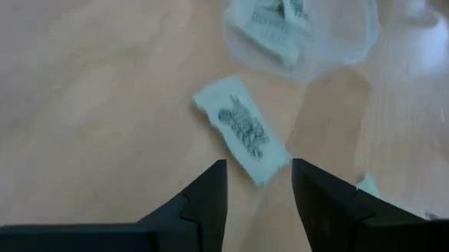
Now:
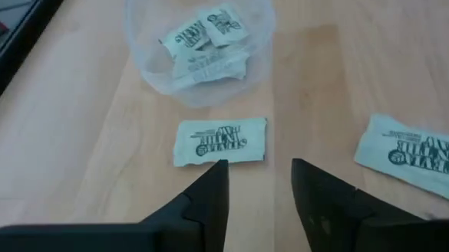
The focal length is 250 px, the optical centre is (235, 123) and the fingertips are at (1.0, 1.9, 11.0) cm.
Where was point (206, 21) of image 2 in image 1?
out of view
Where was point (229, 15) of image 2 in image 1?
[303, 2]
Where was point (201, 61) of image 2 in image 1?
[264, 19]
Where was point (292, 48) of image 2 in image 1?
[333, 77]
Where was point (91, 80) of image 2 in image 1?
out of view
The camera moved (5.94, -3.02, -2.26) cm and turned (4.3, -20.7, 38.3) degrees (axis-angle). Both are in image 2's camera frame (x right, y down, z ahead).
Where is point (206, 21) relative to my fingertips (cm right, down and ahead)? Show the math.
In image 1: out of view, so can't triangulate
Depth by eye ~ 21.6 cm
Right of the camera = (x - centre x) * depth / focal length = (206 - 235) * 21.6 / 250 = -2.5 cm
Down from the camera = (y - centre y) * depth / focal length = (21 - 123) * 21.6 / 250 = -8.8 cm
From the fingertips = (right, down, depth) - fingertips = (-2.5, -8.8, 21.6) - (1.0, 1.9, 11.0) = (-3.5, -10.7, 10.6) cm
Would closing now pinch that exact spot? no
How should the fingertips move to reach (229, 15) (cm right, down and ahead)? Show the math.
In image 1: (303, 2)
Lens distortion: small
With the camera's turn undone = (303, 2) rotated by (-4.3, 20.7, -38.3) degrees = (304, -35)
Shift in x = 304 - 229 = 75 px
Pixels from centre = 304 - 235 = 69 px
Depth = (focal length * move right - pixels from centre * move ahead) / shift = (250 * 5.94 - 69 * (-2.26)) / 75 = (1485 - (-155.94)) / 75 = 1640.94 / 75 = 21.9 cm
Right of the camera = (x - centre x) * depth / focal length = (229 - 235) * 21.9 / 250 = -0.5 cm
Down from the camera = (y - centre y) * depth / focal length = (15 - 123) * 21.9 / 250 = -9.5 cm
From the fingertips = (right, down, depth) - fingertips = (-0.5, -9.5, 21.9) - (1.0, 1.9, 11.0) = (-1.5, -11.4, 10.9) cm
Would closing now pinch that exact spot? no
